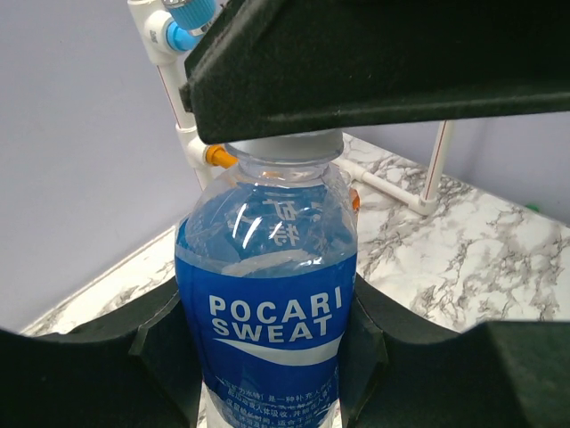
> Is the camera more than 140 centimetres away from the point at (108, 200)?
No.
> how about the point at (373, 341), is it farther than 2.9 centimetres from the camera
Yes.
> Tell me the distance from the viewpoint to the point at (257, 91). In cm, please. Digits only.
6.6
> Which sits closer to the camera, the point at (176, 390) or the point at (346, 108), in this frame?
point at (346, 108)
> Tell me the distance between the camera and the point at (230, 108). In cm, please. Digits only.
6.7
> what depth is the point at (39, 316) at
In cm, please. Digits only.
65.3
